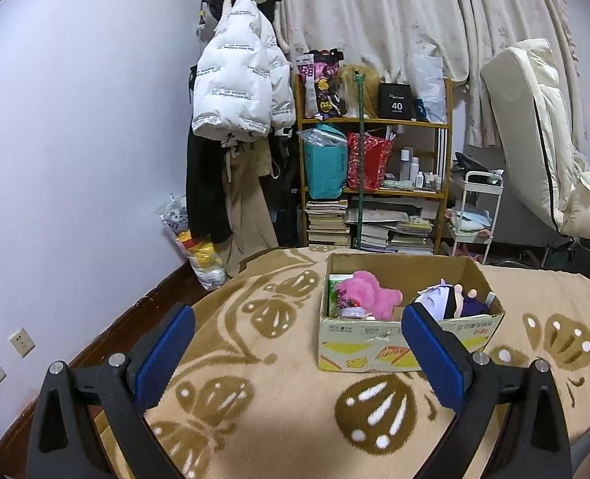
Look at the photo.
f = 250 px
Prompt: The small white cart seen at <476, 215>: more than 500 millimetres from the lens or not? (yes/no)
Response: Yes

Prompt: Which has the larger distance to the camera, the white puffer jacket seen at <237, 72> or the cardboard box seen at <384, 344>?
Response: white puffer jacket

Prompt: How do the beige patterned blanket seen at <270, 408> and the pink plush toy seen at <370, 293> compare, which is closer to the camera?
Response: beige patterned blanket

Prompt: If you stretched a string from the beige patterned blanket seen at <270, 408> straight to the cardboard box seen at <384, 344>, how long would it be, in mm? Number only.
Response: 166

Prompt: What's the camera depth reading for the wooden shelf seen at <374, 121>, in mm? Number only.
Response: 954

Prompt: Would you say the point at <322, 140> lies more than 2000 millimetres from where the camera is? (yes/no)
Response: No

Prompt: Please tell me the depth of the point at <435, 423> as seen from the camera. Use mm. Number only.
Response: 217

